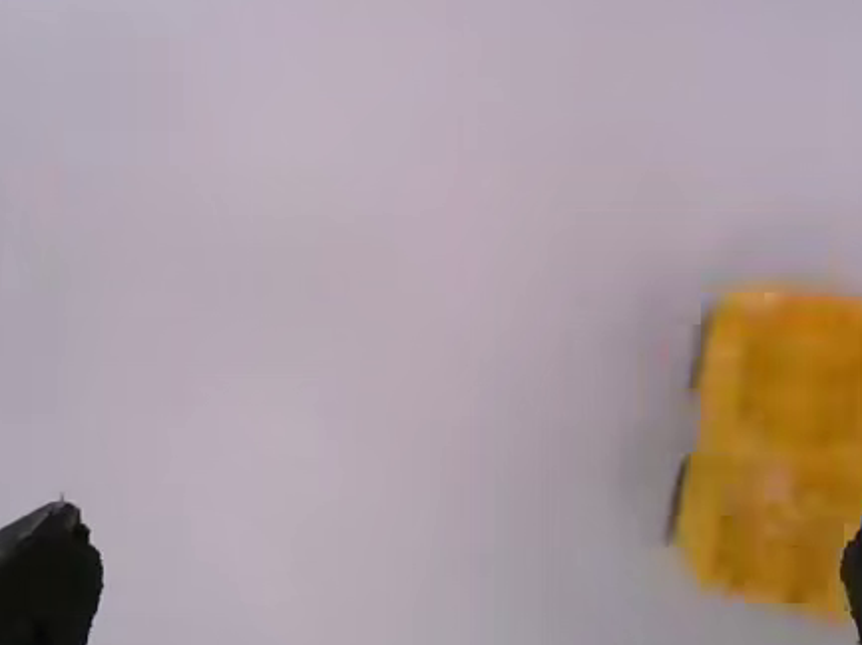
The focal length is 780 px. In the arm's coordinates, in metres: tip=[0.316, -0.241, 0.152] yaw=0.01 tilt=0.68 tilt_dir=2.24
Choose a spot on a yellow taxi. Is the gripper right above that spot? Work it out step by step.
Yellow taxi: at (797, 440)
Where the gripper would land: (699, 411)
Offset right in the picture ≈ 0.027 m
Offset up in the picture ≈ -0.007 m
Picture right, in the arm's axes = (cos(yaw), sin(yaw)) = (cos(0.01), sin(0.01)) = (1.000, 0.010)
Picture up, in the arm's axes = (-sin(yaw), cos(yaw)) = (-0.010, 1.000)
Move = offset right × picture right + offset up × picture up = 0.027 × (1.000, 0.010) + (-0.007) × (-0.010, 1.000) = (0.027, -0.007) m
Target = tip + move = (0.316, -0.241) + (0.027, -0.007) = (0.343, -0.248) m
Length of the move = √(0.027² + (-0.007)²) = 0.028 m
Lined up (within 0.02 m)? 0.028 ≥ 0.02, so no
